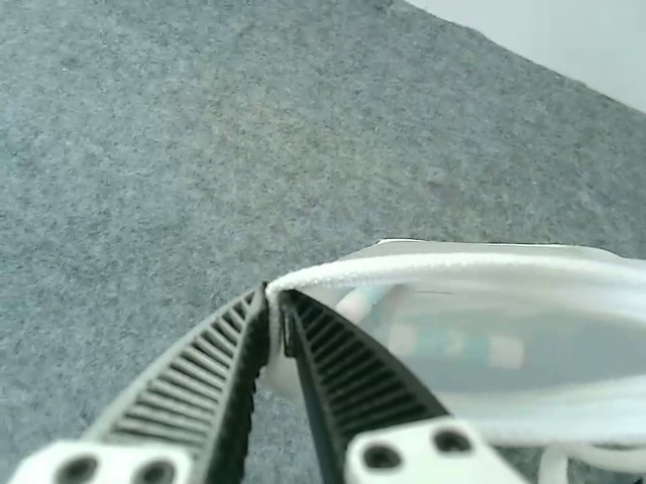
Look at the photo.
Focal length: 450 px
### Could you estimate how far the spot at pixel x=382, y=96 is from the camera? Roughly is fine.
~38 centimeters

### How far do you reckon the spot at pixel x=238, y=141 is from the spot at pixel x=185, y=67? Roughly is fine.
~9 centimeters

### what depth is the spot at pixel x=186, y=294 at
Roughly is fine.
~30 centimeters

